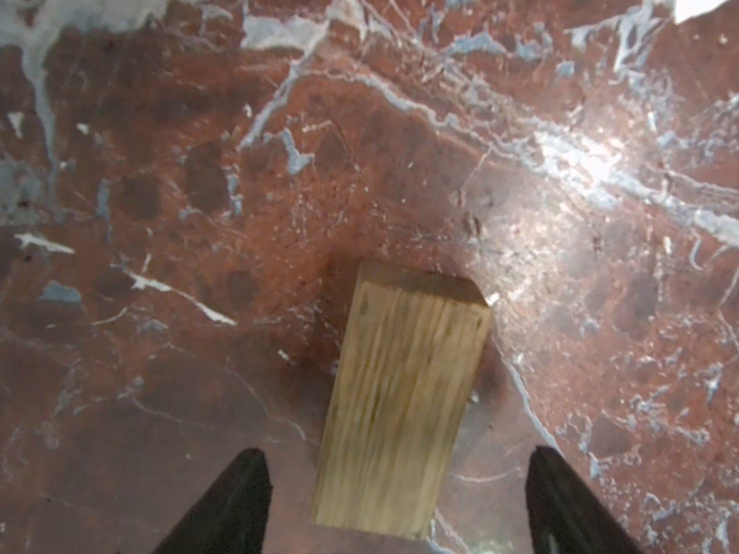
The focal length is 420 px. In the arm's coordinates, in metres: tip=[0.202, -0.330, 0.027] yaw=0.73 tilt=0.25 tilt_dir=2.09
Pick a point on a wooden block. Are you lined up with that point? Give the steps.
Wooden block: at (401, 404)
Going straight down, the gripper lands at: (396, 460)
Gap right in the picture ≈ 0.001 m
Gap up in the picture ≈ 0.014 m
Picture right, in the arm's axes = (cos(yaw), sin(yaw)) = (cos(0.73), sin(0.73)) = (0.745, 0.667)
Picture up, in the arm's axes = (-sin(yaw), cos(yaw)) = (-0.667, 0.745)
Move = gap right * picture right + gap up * picture up = 0.001 * (0.745, 0.667) + 0.014 * (-0.667, 0.745) = (-0.009, 0.011) m
Goal = tip + move = (0.202, -0.330) + (-0.009, 0.011) = (0.193, -0.319) m
Distance to move = sqrt((-0.009)^2 + 0.011^2) = 0.014 m
Lined up (within 0.02 m)? 0.014 < 0.02, so yes
